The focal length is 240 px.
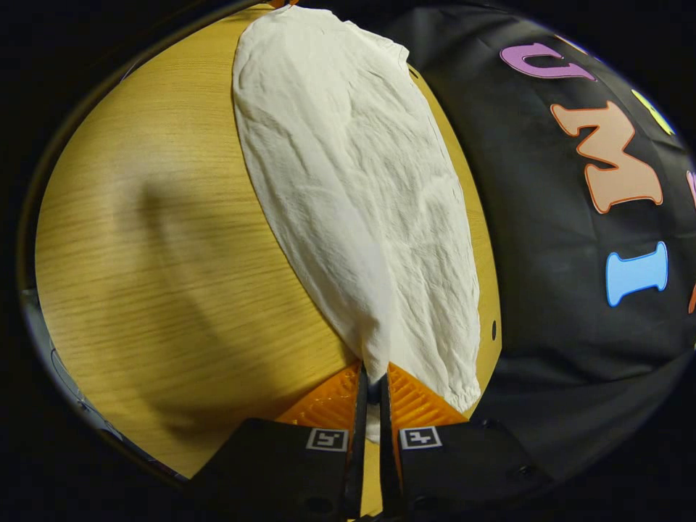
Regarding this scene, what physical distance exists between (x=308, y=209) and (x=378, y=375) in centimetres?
10.7

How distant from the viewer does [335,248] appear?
117 millimetres

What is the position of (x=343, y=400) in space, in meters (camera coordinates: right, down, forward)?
(-0.004, 0.070, 0.086)

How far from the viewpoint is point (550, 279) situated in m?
0.464

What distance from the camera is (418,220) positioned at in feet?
0.534

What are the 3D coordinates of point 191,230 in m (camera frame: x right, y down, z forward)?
(-0.065, -0.014, 0.079)

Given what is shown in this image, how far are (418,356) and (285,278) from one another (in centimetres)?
11.7

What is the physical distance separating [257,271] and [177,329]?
0.153ft

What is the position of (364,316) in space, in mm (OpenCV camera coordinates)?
(8, 34, 121)

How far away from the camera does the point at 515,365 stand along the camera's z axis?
1.820ft

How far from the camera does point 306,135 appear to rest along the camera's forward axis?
11.2cm

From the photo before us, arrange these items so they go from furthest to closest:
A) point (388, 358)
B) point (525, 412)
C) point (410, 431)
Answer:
1. point (525, 412)
2. point (388, 358)
3. point (410, 431)

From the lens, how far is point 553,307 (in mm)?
459

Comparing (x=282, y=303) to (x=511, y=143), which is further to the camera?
(x=511, y=143)

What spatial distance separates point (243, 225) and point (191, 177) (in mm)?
37

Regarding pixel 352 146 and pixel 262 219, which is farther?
pixel 352 146

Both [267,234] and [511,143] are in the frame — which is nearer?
[267,234]

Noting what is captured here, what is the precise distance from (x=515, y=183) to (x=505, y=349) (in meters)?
0.614

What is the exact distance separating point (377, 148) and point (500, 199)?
59.9cm

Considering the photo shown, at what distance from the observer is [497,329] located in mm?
554

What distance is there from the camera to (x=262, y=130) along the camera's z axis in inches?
3.85

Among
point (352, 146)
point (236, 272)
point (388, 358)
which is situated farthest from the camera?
point (352, 146)

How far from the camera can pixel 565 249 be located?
420 millimetres
